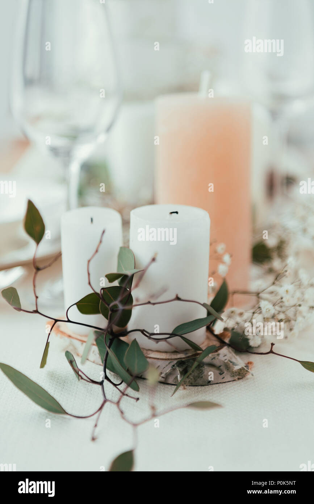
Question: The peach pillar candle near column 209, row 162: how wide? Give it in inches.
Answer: 3.2 inches

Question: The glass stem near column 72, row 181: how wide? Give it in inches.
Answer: 0.4 inches

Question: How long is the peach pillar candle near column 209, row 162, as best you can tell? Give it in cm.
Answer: 17.5 centimeters

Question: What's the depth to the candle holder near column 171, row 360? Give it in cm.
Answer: 48.4 centimeters

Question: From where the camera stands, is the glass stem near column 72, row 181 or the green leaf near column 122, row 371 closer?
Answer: the green leaf

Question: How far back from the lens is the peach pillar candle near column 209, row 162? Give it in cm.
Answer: 58.2 centimeters

